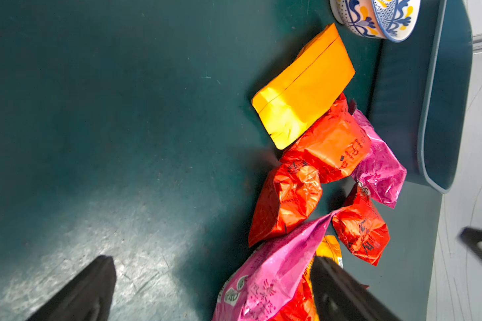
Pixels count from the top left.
The straight-line distance between the gripper tips and the pink packet near (379,173) is 230 millimeters.
The gap between the jaw tips and the red tea bag near (291,191) is about 108 millimeters.
